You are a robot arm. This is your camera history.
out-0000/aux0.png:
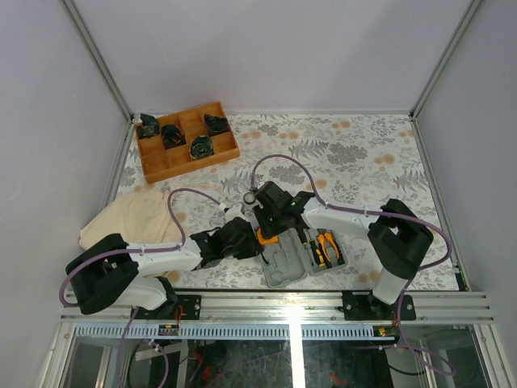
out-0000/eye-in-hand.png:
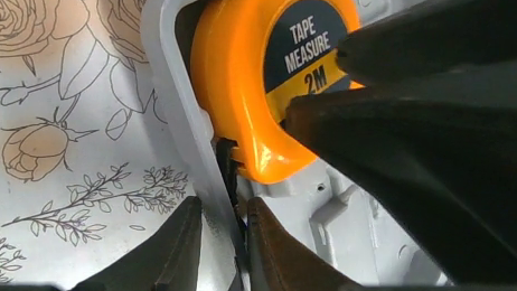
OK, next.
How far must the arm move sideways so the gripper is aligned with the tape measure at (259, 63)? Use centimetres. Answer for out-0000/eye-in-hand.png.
Right by 1.0 centimeters

